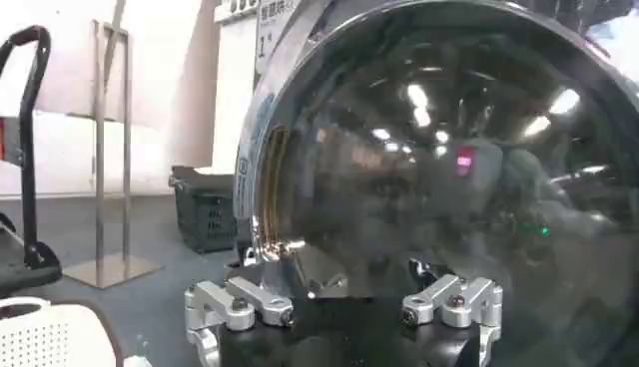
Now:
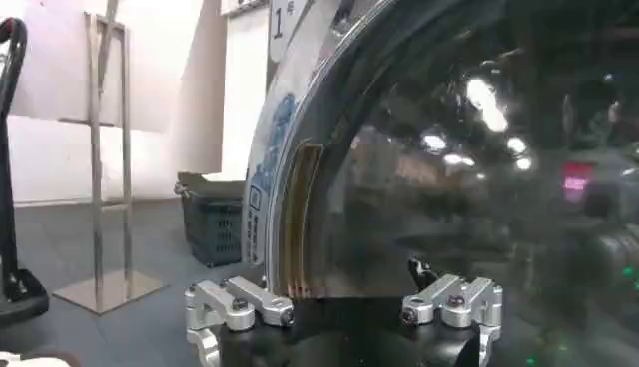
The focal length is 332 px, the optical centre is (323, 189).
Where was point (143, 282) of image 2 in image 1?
[139, 264]
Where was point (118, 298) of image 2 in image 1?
[116, 277]
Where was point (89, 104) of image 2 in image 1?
[94, 101]
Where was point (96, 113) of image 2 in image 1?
[100, 109]
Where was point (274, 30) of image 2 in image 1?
[258, 50]
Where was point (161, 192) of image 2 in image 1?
[155, 188]
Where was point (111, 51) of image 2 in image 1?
[116, 54]
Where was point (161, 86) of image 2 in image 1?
[159, 86]
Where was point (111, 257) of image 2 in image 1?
[111, 242]
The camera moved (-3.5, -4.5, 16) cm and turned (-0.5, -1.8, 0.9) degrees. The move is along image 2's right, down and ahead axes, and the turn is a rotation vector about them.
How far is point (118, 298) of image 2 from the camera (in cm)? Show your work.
In image 1: (116, 277)
Lens distortion: small
Without the rotation = (116, 277) rotated by (0.5, 1.8, -0.9) degrees = (132, 275)
Parallax in y = 275 - 298 = -23 px
Pixels from centre = 275 - 189 = 86 px
Depth = (focal length * move down - pixels from centre * move ahead) / parallax = (332 * (-4.5) - 86 * 16) / (-23) = (-1494 - 1376) / (-23) = -2870 / (-23) = 124.8 cm
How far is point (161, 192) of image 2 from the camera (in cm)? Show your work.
In image 1: (155, 188)
Lens distortion: small
Without the rotation = (155, 188) rotated by (0.5, 1.8, -0.9) degrees = (168, 188)
Parallax in x = 168 - 161 = 7 px, too small to triangulate
Depth: about 288.4 cm
